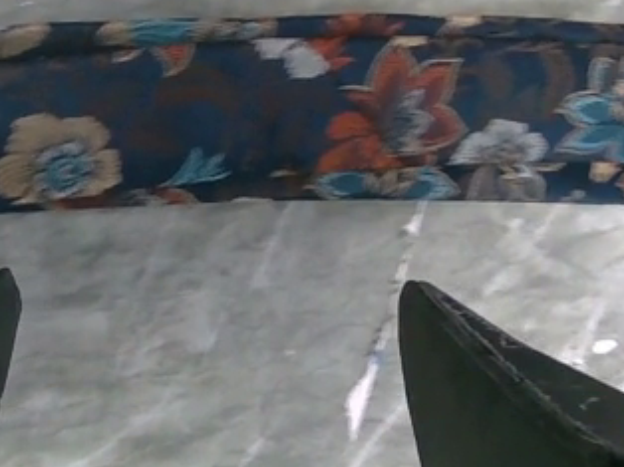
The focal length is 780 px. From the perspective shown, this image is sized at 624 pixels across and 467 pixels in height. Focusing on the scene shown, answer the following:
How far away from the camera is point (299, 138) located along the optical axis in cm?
17.4

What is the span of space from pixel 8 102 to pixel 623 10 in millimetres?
161

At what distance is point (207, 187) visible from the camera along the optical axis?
173mm

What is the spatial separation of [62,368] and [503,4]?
5.64 inches

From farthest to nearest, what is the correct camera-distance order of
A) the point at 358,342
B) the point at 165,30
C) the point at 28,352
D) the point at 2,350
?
the point at 358,342, the point at 28,352, the point at 165,30, the point at 2,350

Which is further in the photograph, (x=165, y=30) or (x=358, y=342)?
(x=358, y=342)

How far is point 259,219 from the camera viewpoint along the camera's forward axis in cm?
19.5

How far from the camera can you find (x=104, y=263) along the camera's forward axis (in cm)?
18.4

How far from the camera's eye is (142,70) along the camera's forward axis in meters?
0.154

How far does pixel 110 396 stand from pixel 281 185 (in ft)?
0.237

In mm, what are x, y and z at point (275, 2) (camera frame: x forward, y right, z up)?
(174, -9, 52)

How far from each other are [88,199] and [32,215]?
19 mm

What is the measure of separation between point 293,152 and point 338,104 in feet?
0.048

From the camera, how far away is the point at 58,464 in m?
0.202

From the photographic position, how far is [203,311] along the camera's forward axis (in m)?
0.200

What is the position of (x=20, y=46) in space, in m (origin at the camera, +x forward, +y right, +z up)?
(0.147, -0.057, 0.037)

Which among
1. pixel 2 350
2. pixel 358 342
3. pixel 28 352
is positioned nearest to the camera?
pixel 2 350

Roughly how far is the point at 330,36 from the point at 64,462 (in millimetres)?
129

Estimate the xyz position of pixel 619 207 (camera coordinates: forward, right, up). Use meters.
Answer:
(0.242, 0.091, 0.008)

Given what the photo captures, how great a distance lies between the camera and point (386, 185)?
19.4cm

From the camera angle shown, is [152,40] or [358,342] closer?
[152,40]

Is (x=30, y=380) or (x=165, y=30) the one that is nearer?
(x=165, y=30)

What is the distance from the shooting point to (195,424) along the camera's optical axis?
214 millimetres
